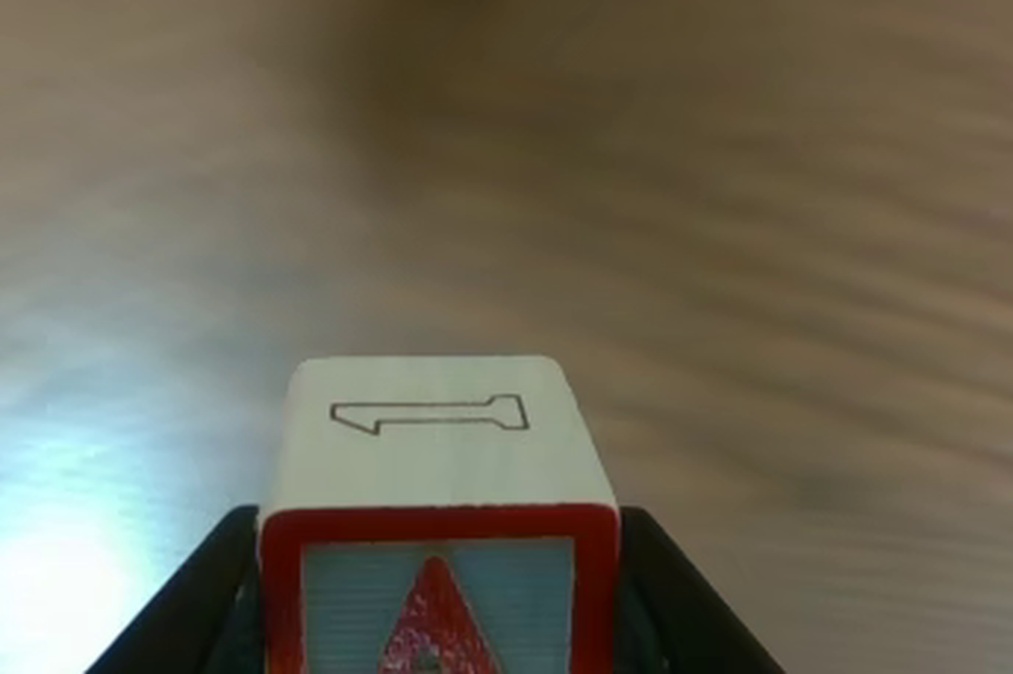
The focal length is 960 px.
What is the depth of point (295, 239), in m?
0.193
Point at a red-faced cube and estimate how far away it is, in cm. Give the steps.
Pixel: (440, 516)
Edges: (260, 553), (616, 553)
Size in pixels = 616 - 260 = 356 px
Physical size ~ 2.9 cm
Depth = focal length * physical size / size in pixels = 960 * 2.9 / 356 = 7.8 cm
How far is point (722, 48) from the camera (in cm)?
20.0
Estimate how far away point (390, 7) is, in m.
0.191
